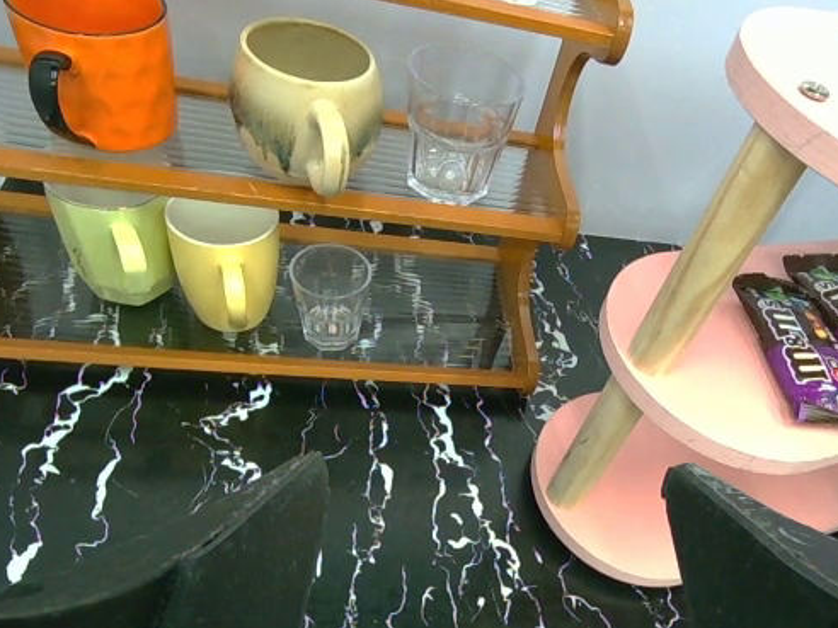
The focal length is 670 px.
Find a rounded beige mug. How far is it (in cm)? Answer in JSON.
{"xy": [305, 92], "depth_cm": 40.7}
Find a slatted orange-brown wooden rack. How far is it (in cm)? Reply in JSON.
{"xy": [448, 322], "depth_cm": 64.4}
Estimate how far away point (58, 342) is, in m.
0.50
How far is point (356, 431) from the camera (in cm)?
54.0
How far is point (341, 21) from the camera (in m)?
0.56
